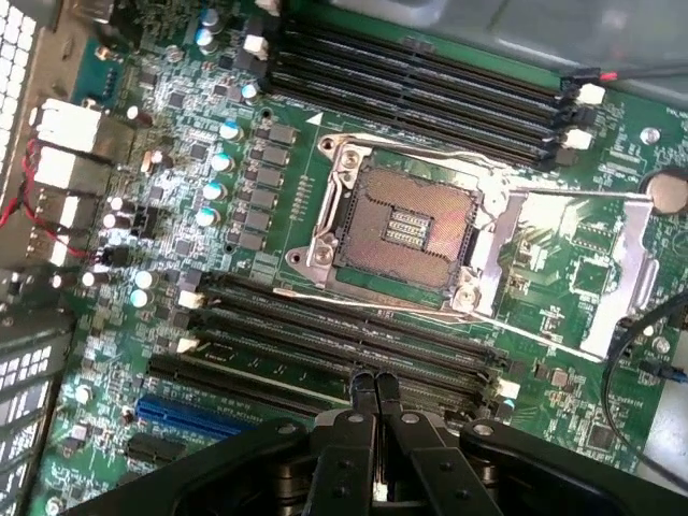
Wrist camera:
<question>What's the straight distance from point (575, 31) over to point (96, 303), in inches?</question>
<answer>9.6</answer>
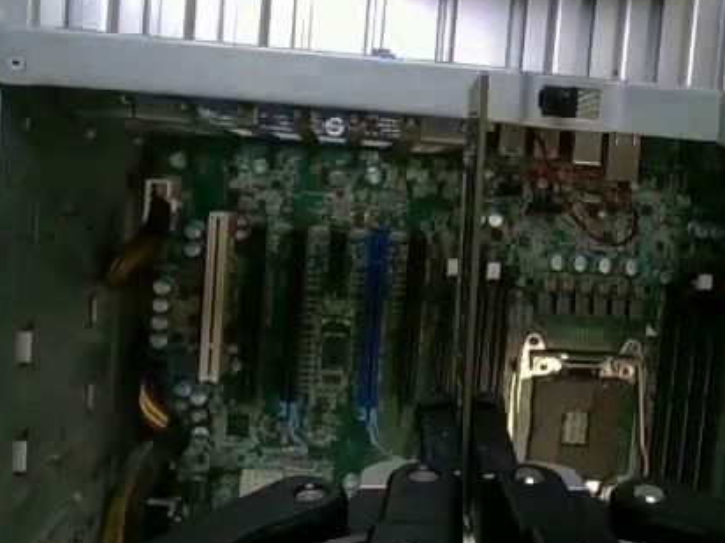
<question>What's the straight distance from point (518, 9) over to point (277, 127), in inches?</question>
<answer>6.7</answer>
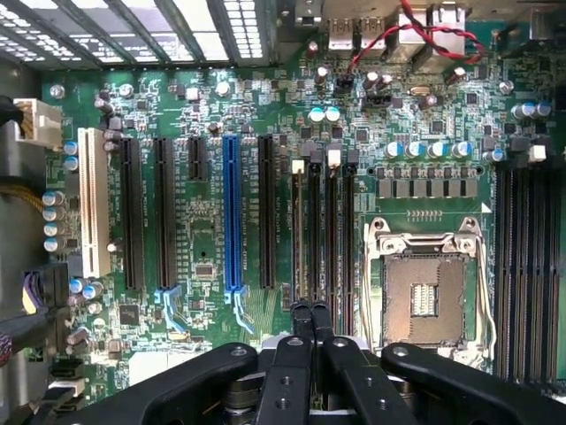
<question>What's the straight distance from point (366, 149) over to point (539, 146), in inches?</question>
<answer>3.7</answer>
